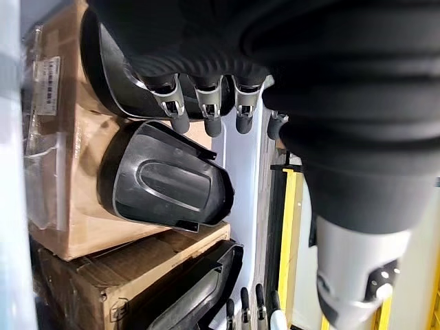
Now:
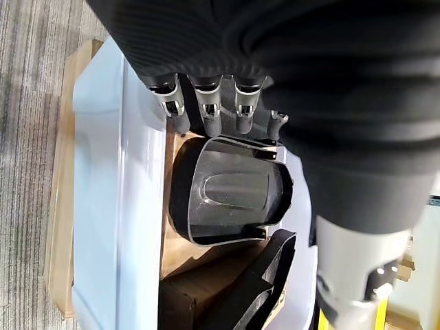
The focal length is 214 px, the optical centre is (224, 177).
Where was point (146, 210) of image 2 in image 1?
[0, 184]
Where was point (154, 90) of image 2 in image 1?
on the gripper
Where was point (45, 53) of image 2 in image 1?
out of view
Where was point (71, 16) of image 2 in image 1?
out of view
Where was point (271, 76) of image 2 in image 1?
on the gripper
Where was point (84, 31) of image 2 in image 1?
out of view
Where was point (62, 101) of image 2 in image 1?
out of view
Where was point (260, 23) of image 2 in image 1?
on the gripper
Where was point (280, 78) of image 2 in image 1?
on the gripper
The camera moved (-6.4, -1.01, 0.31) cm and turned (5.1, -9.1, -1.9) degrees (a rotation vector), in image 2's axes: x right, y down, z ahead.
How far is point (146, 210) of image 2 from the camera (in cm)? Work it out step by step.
Same point in image 1: (0, 184)
Lens distortion: small
With the camera's turn undone = (0, 184) rotated by (-5.1, 9.1, 1.9) degrees = (60, 195)
Parallax in x = 60 - 146 = -86 px
Pixels from centre = 60 - 224 = -164 px
Depth = (focal length × move right - pixels from centre × move ahead) / parallax = (214 × (-6.4) - (-164) × 0.31) / (-86) = (-1369.6 - (-50.84)) / (-86) = -1318.76 / (-86) = 15.3 cm
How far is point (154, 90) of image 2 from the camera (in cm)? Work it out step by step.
Same point in image 1: it moves with the camera, so can't triangulate
Depth by eye ≈ 12.2 cm
